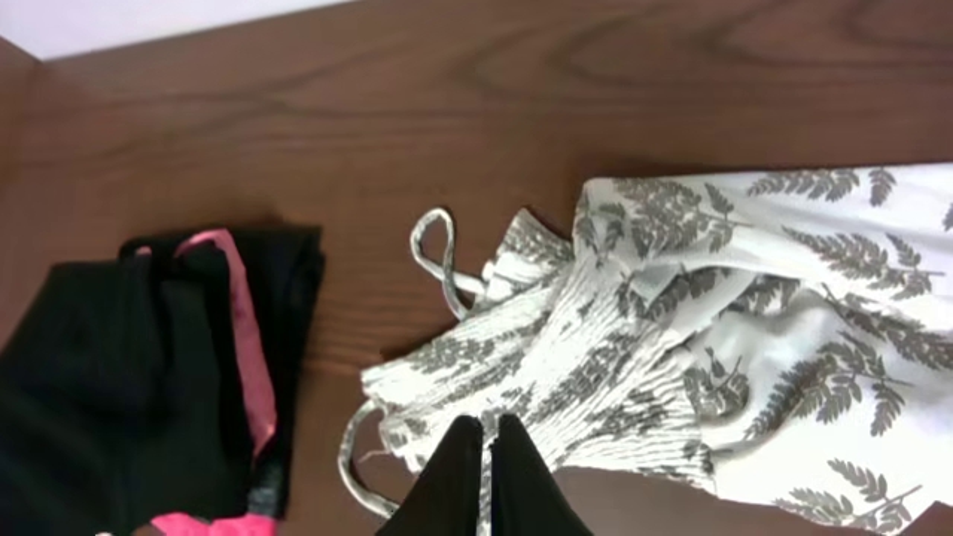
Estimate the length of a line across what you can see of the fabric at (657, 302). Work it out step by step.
Real size ≈ 17.9 cm
Edge pixels: (657, 179), (657, 475)
Apparent size = 475 - 179 = 296 px
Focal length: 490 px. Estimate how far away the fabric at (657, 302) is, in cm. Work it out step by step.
Depth = focal length * real size / apparent size = 490 * 17.9 / 296 = 29.6 cm
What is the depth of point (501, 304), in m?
0.33
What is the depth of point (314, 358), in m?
0.38
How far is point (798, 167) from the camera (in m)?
0.33
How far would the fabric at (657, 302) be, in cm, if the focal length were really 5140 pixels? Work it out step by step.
Depth = focal length * real size / apparent size = 5140 * 17.9 / 296 = 310.8 cm
